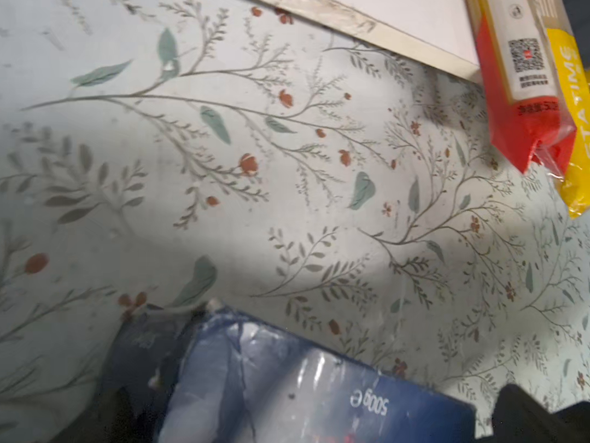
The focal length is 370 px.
farther of the point at column 305, row 141 and the point at column 100, row 17 = point at column 305, row 141
depth reading for the point at column 570, row 285 (inches) = 17.5
the point at column 75, row 275 observed depth (inches) = 6.0
real distance the point at column 305, row 141 to the point at column 570, row 285 (inches) = 16.3
depth at the point at column 169, row 266 (inches) = 6.8
